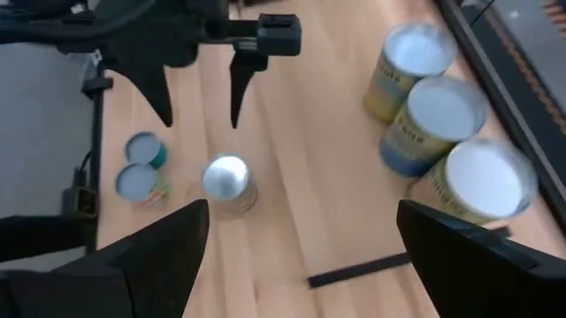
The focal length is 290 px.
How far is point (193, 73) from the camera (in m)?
0.58
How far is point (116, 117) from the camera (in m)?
0.55
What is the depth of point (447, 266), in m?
0.08
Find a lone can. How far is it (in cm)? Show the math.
Pixel: (229, 183)
Edges: (215, 200), (248, 167)
Apparent span = sqrt((248 - 215)**2 + (200 - 167)**2) = 47 px
True span ~ 6.2 cm
Depth = focal length * true span / apparent span = 290 * 6.2 / 47 = 38.3 cm
